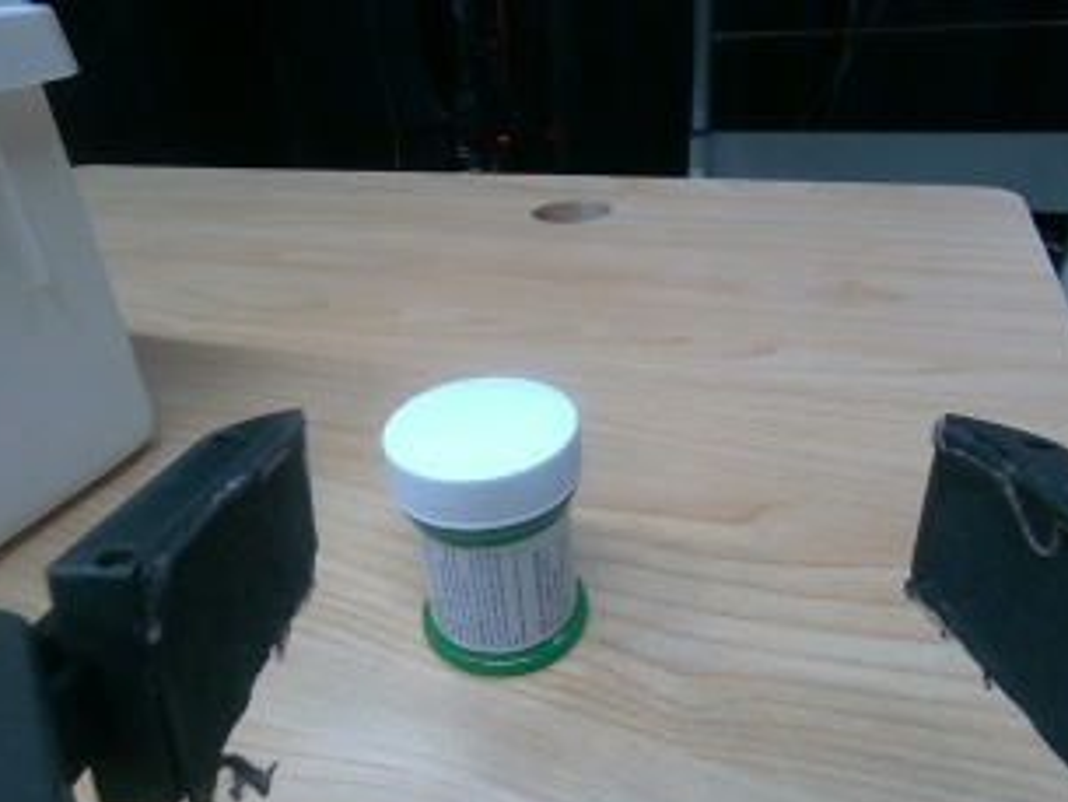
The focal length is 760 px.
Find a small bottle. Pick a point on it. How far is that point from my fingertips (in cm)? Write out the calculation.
Where the fingertips would meet: pixel (598, 464), depth ≈ 11.2 cm
Small bottle: pixel (484, 432), depth ≈ 15.5 cm
Ahead = object depth - fingertip depth = 15.5 - 11.2 = 4.3 cm
Right of the fingertips ≈ -2.0 cm
Down from the fingertips ≈ -0.4 cm
Distance = √(ahead² + right² + down²) = √(4.3² + (-2.0)² + (-0.4)²) = 4.8 cm
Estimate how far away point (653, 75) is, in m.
1.869
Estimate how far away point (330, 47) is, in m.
1.947
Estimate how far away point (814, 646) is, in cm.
17.0
